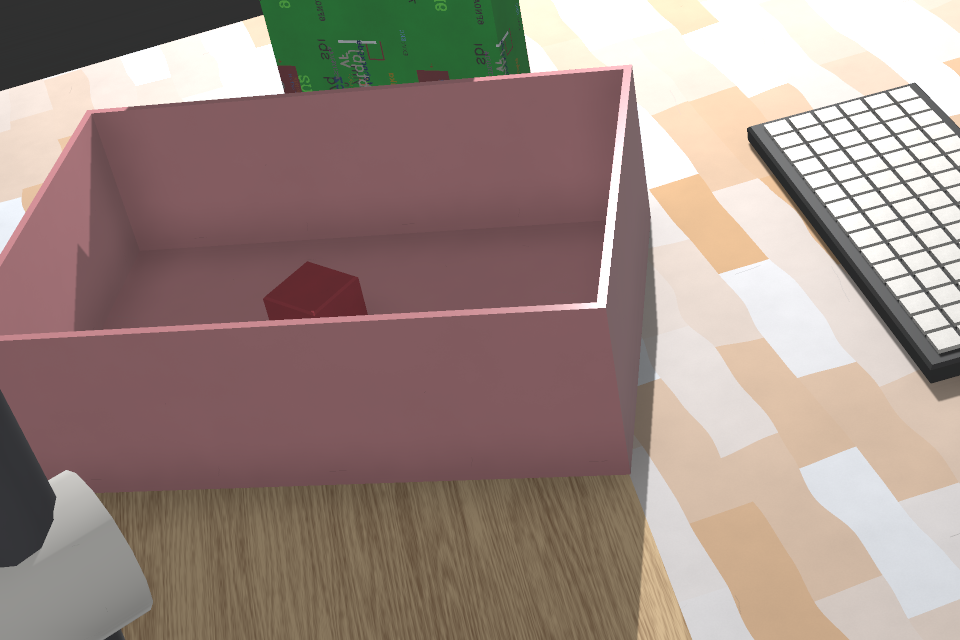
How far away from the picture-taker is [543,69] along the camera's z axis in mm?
1339

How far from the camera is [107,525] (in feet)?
2.420

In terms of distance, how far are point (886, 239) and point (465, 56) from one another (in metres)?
0.352

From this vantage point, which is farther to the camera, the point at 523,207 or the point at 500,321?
the point at 523,207

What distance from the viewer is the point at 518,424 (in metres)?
0.930

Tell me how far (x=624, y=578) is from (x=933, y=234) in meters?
0.331

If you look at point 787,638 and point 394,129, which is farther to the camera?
point 394,129

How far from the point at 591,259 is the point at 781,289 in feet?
0.431

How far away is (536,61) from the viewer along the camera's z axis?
4.436 ft

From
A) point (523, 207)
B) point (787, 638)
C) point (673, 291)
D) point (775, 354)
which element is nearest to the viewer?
point (787, 638)

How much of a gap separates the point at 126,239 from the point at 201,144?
9.8cm

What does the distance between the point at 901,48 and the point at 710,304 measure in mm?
342

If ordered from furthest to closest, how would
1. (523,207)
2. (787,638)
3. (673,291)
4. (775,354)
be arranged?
(523,207), (673,291), (775,354), (787,638)

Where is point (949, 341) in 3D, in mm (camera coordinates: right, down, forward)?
(274, 13, 964)

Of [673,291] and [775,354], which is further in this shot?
[673,291]

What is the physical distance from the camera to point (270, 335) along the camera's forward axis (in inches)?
35.92

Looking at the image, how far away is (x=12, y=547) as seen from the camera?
2.361 feet

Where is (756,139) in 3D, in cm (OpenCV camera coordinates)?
(19.7, -12.9, 118.0)

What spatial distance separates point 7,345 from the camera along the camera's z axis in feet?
3.090

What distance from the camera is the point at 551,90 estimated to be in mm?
1088

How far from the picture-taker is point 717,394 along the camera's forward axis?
987 mm

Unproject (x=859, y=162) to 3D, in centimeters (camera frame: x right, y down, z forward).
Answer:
(25.9, -10.7, 112.7)

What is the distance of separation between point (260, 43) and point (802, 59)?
0.480m
